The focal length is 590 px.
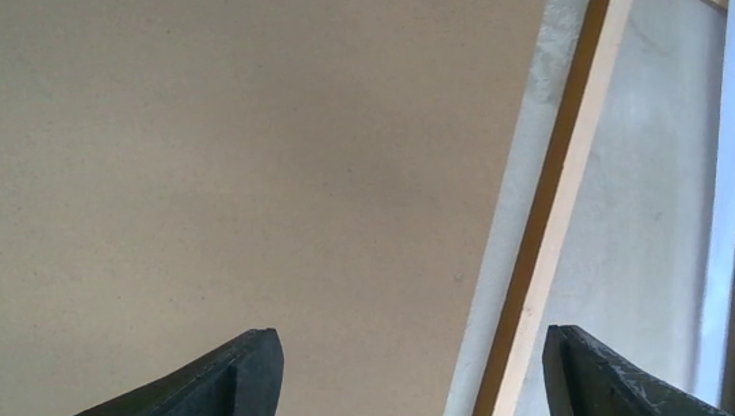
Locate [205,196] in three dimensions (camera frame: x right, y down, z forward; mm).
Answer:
(-73, -5, 281)

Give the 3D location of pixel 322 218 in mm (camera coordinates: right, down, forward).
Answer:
(-21, 5, 298)

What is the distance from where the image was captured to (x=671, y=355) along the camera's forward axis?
14.99 inches

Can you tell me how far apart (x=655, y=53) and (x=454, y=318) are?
0.674 feet

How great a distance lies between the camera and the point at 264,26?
0.280 metres

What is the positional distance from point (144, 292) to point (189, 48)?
11.1 cm

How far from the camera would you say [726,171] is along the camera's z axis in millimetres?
374

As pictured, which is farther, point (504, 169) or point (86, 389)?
point (504, 169)

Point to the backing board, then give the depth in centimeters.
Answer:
[171,154], 27.5 centimeters

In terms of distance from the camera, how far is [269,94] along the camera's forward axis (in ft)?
0.933

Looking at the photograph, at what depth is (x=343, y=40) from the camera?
291 millimetres

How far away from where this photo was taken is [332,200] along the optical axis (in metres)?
0.298

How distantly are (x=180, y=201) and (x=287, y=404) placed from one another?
115 millimetres

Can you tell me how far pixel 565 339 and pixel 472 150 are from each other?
193 millimetres

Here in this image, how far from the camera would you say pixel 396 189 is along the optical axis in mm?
307

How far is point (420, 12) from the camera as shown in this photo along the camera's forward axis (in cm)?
30.1

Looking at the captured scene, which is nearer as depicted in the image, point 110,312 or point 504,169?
point 110,312

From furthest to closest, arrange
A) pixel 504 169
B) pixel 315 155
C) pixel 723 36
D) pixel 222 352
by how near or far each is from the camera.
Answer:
pixel 723 36
pixel 504 169
pixel 315 155
pixel 222 352
